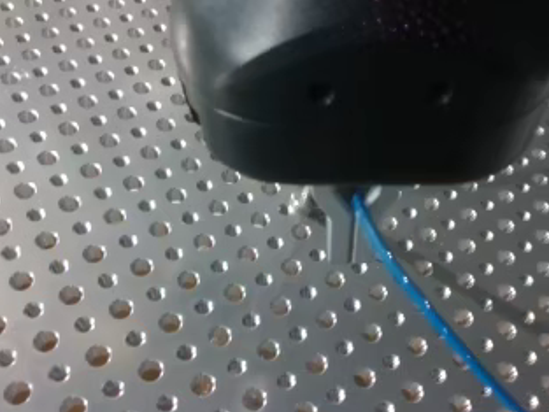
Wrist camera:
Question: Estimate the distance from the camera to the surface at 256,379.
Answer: It's roughly 205 mm from the lens.

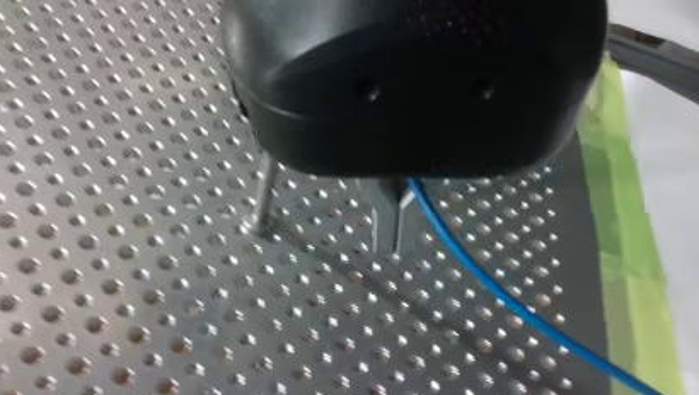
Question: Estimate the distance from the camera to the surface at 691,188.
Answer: It's roughly 420 mm from the lens.

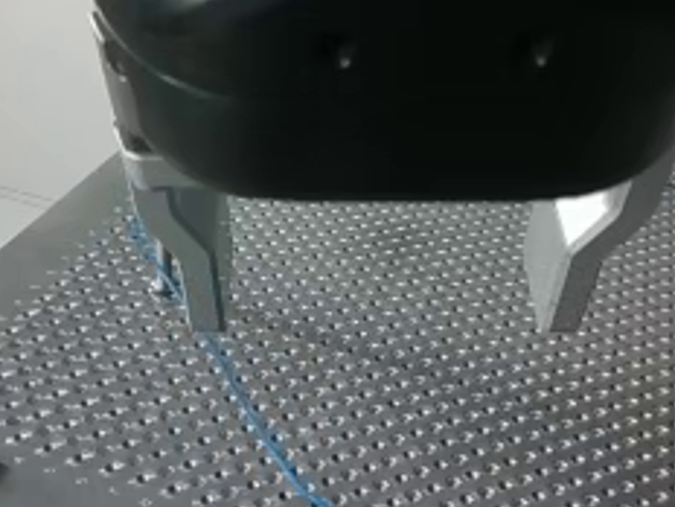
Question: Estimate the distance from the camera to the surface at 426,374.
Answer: It's roughly 607 mm from the lens.

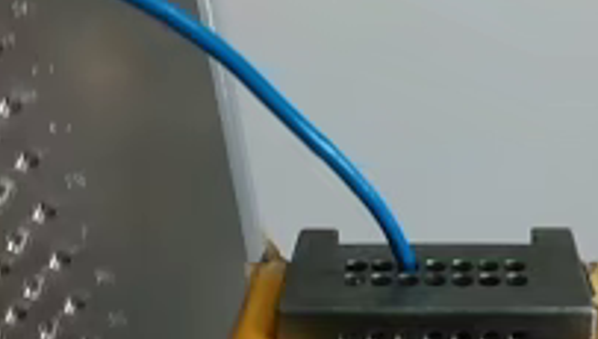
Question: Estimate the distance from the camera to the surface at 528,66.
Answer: It's roughly 1042 mm from the lens.

